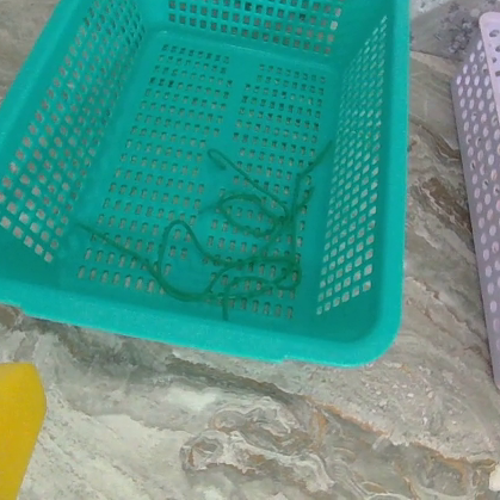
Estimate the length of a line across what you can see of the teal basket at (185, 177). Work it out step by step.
True span ≈ 26.1 cm
Edges: (6, 99), (405, 172)
Span in pixels = √((405 − 6)² + (172 − 99)²) = 406 px
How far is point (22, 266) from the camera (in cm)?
30.6
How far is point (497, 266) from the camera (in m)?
0.368
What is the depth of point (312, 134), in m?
0.441
